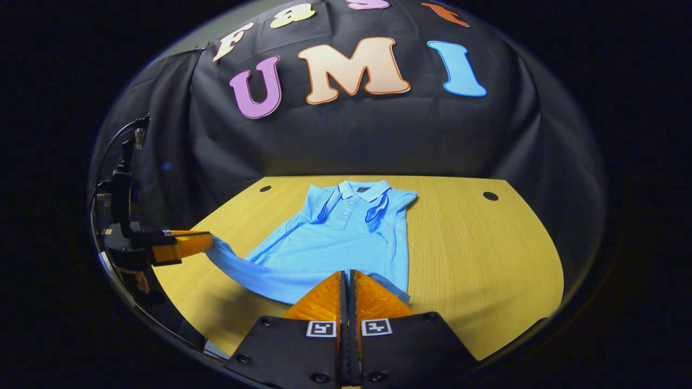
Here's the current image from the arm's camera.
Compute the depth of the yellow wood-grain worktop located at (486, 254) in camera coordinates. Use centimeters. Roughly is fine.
I'd estimate 22 centimeters.

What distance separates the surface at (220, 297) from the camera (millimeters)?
Approximately 213 millimeters.

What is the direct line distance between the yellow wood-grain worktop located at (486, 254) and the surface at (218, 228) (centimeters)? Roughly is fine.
That's roughly 70 centimeters.

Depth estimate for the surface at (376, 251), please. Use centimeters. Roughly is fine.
30 centimeters or so.

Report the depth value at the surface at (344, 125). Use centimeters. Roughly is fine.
About 53 centimeters.

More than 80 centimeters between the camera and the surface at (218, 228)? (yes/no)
No

